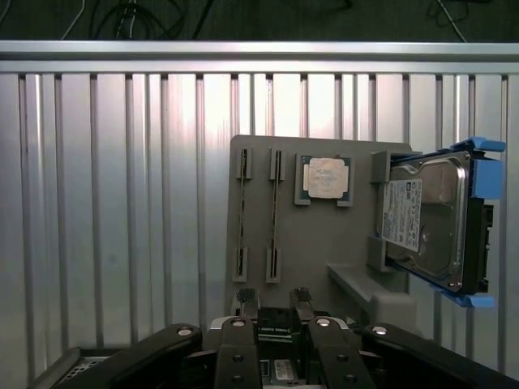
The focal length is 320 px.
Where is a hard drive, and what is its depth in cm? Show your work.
Location: (433, 224)
Opposite edges: (430, 282), (439, 152)
Size in pixels = √((439 - 430)² + (282 - 152)²) = 130 px
Real size ≈ 10.3 cm
Depth = focal length · real size / size in pixels = 320 · 10.3 / 130 = 25.4 cm
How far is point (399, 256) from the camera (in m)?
0.301
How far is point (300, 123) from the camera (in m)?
0.367
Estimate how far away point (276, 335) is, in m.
0.290
